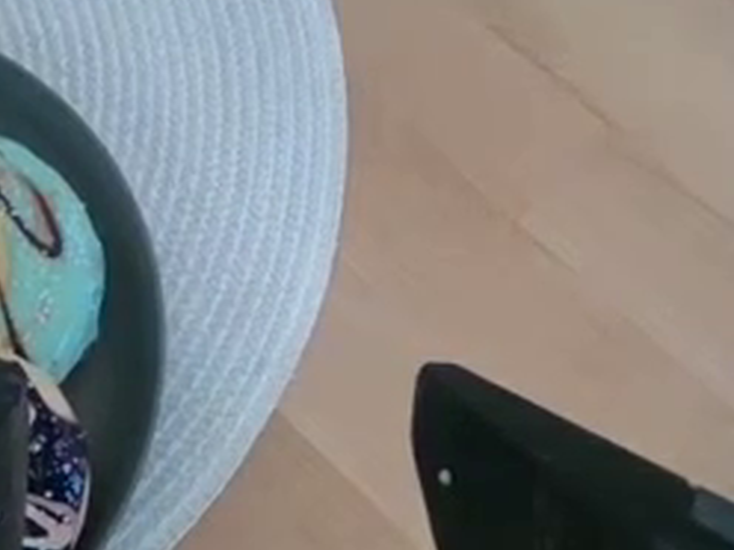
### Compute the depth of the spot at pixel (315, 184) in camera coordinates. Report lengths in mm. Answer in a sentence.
Measured from the camera, the spot at pixel (315, 184) is 292 mm away.

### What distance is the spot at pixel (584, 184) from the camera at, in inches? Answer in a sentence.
Seen from the camera, the spot at pixel (584, 184) lies at a depth of 12.3 in.

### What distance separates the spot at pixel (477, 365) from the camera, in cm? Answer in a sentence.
The range from the camera to the spot at pixel (477, 365) is 28.7 cm.

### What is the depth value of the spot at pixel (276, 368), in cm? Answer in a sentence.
The z-distance from the camera to the spot at pixel (276, 368) is 27.2 cm.

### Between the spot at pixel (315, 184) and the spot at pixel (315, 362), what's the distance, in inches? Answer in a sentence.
The spot at pixel (315, 362) lies at a distance from the spot at pixel (315, 184) of about 2.1 in.

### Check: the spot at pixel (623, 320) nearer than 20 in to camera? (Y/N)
Y

